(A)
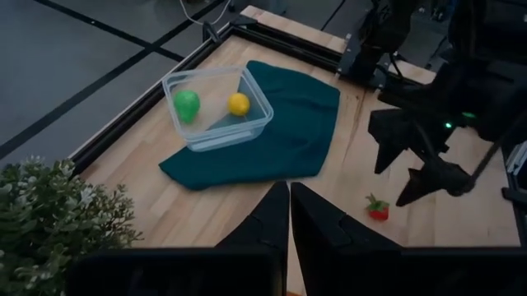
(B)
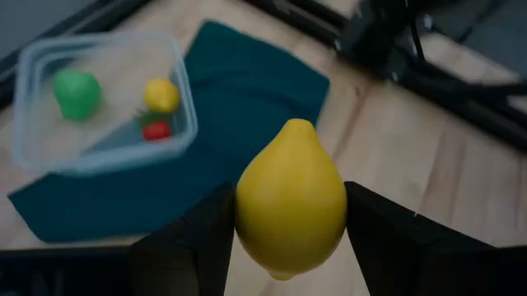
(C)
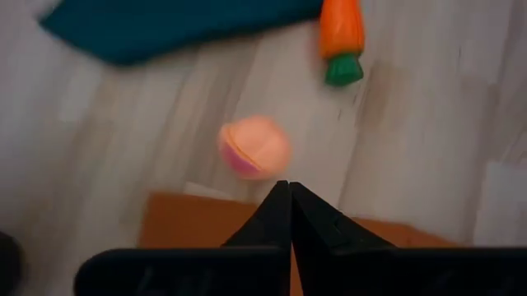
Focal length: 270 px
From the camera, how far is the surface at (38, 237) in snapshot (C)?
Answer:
Around 212 mm.
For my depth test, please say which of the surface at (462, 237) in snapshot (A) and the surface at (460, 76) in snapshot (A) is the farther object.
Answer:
Farther: the surface at (462, 237) in snapshot (A)
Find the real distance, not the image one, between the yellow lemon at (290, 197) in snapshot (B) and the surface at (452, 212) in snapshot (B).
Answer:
Roughly 404 mm in a straight line.
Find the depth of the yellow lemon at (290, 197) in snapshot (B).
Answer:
Approximately 87 mm.
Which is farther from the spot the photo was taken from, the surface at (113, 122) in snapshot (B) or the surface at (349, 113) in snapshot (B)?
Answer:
Farther: the surface at (349, 113) in snapshot (B)
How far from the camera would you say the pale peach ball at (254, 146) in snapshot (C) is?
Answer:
201 mm.
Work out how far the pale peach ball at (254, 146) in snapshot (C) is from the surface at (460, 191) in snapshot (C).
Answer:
roughly 219 mm
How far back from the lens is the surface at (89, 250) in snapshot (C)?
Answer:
It's 215 mm away.
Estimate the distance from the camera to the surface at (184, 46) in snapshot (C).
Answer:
That's 243 mm.
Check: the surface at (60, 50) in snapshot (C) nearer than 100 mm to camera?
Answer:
no
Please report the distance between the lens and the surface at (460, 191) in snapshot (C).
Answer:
Depth: 266 mm.
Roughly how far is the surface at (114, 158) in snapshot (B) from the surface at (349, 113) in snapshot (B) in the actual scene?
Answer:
That's roughly 336 mm.
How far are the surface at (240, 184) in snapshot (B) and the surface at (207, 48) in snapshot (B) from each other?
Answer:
Approximately 381 mm.
